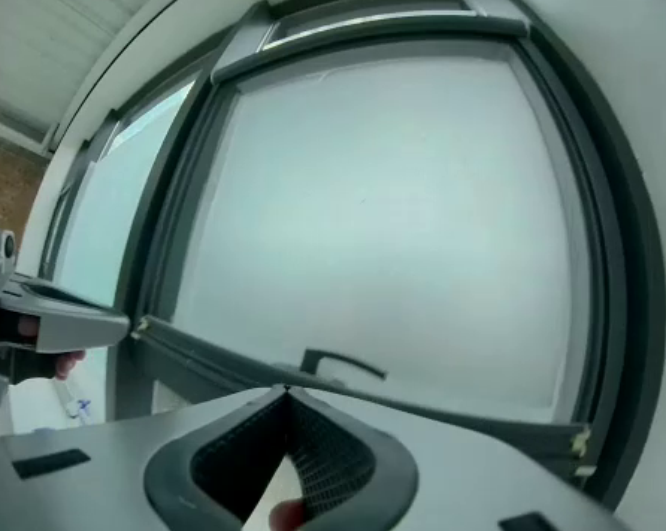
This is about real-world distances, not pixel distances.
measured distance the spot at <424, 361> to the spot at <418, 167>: 29.3 centimetres
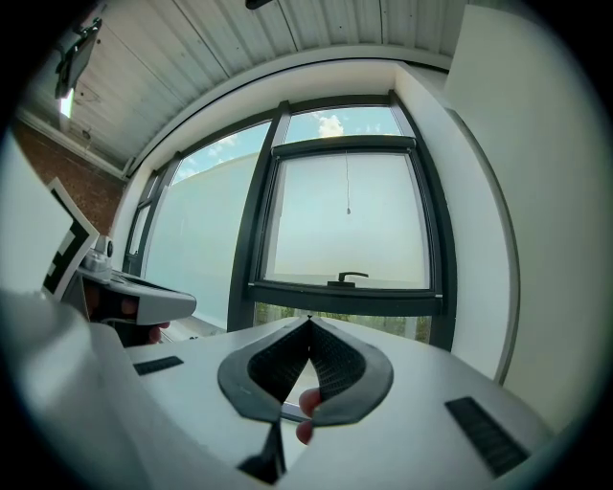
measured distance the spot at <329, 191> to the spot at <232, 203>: 62.4 centimetres
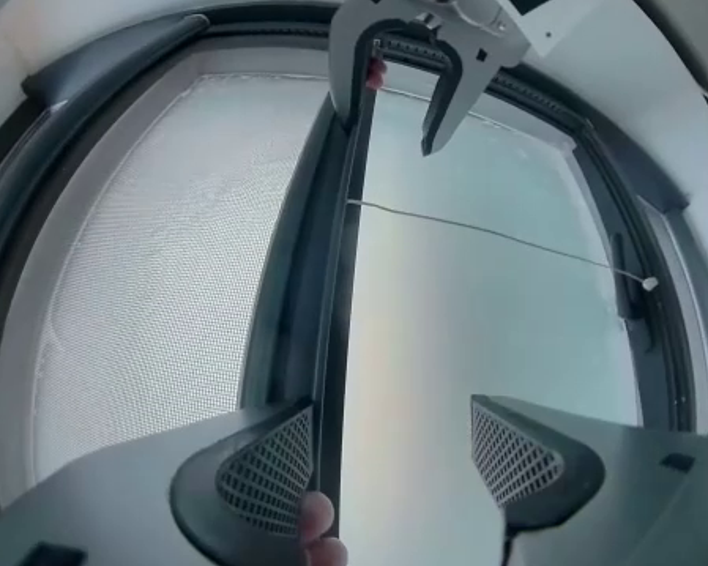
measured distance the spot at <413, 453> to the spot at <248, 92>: 51.7 centimetres
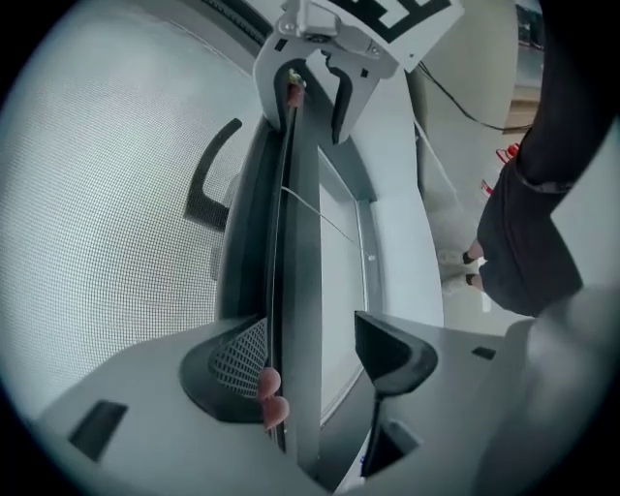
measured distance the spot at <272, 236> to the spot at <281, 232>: 0.8 centimetres
